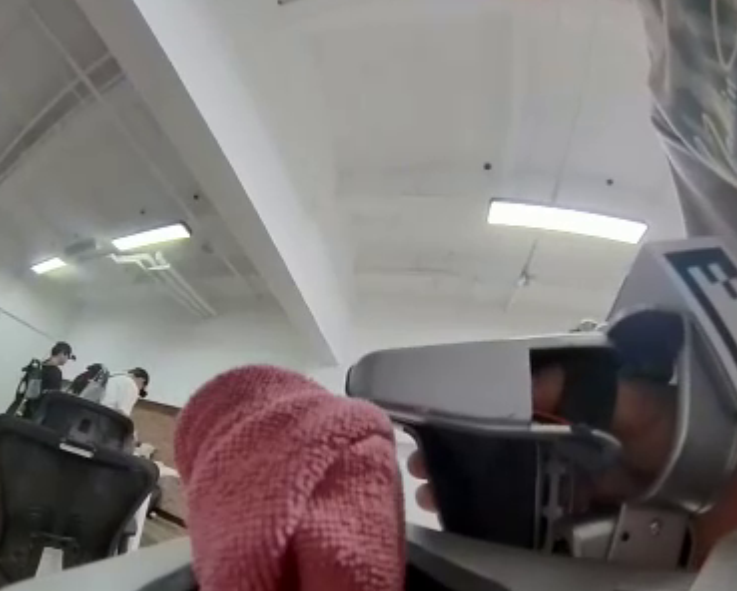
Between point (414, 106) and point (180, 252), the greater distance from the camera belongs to point (180, 252).
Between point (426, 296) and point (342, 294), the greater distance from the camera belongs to point (426, 296).
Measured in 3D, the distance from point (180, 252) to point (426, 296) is 2.93 m.
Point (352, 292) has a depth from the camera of 3.28 m.
